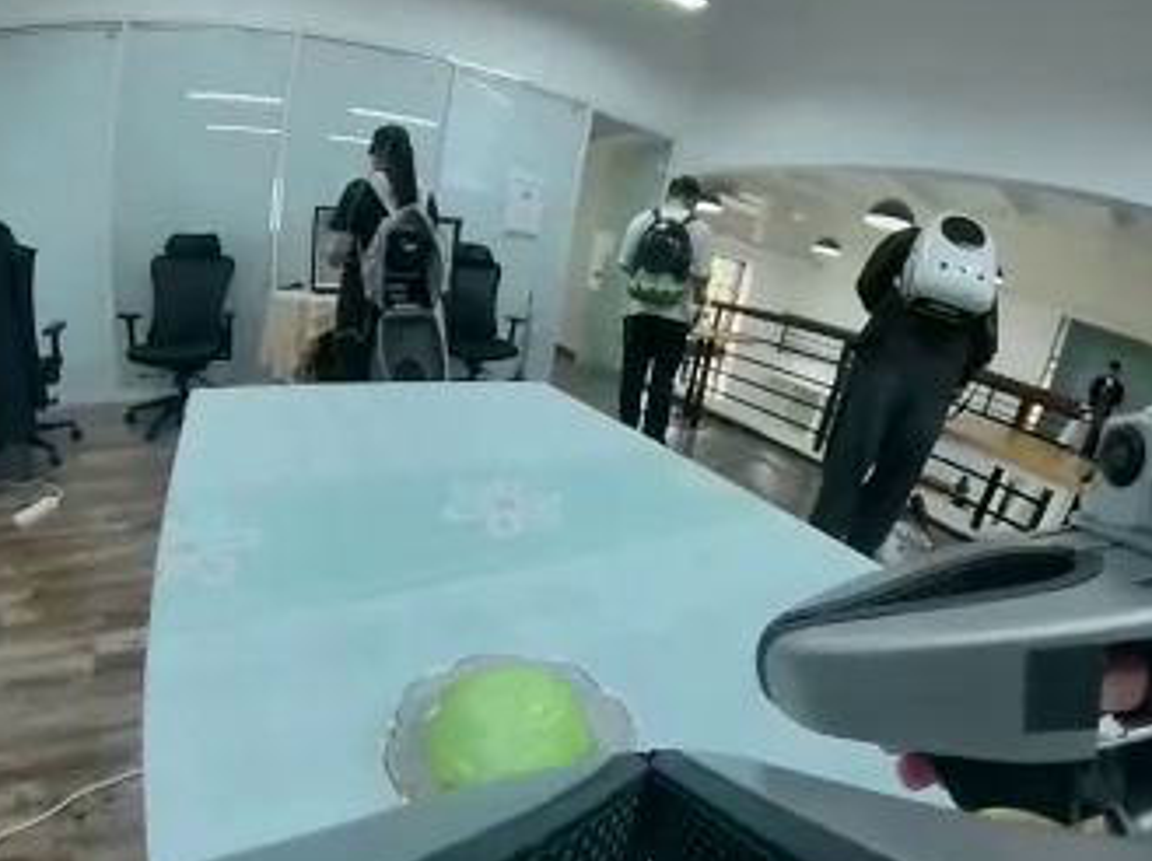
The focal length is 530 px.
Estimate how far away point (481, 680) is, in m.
0.308
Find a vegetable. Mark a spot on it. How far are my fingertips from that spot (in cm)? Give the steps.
Where the fingertips would meet: pixel (669, 749), depth ≈ 11.0 cm
Vegetable: pixel (509, 726), depth ≈ 28.6 cm
Forward = object depth − fingertip depth = 28.6 − 11.0 = 17.6 cm
Right of the fingertips ≈ -7.9 cm
Down from the fingertips ≈ 7.3 cm
Total distance = √(forward² + right² + down²) = √(17.6² + (-7.9)² + 7.3²) = 20.6 cm
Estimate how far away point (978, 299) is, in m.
1.588
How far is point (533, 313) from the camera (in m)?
4.140
